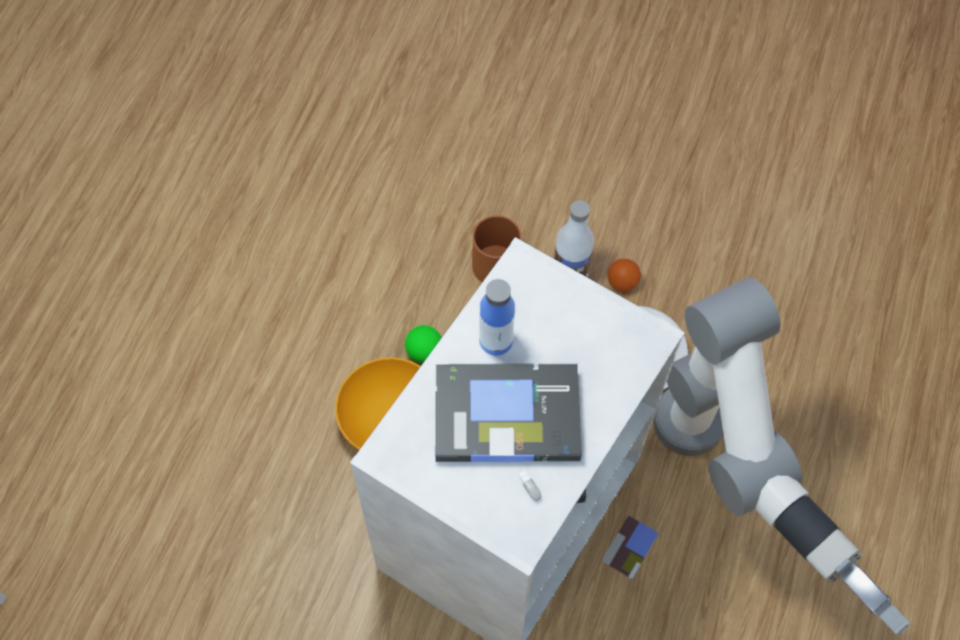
Of the plug at (530, 486) and the ball at (421, 342), nearest the camera position is the plug.
Measured from the camera, the bottle at (496, 318) is 147cm away.
The Euclidean distance from the ball at (421, 342) to the plug at (530, 486) measures 59cm.
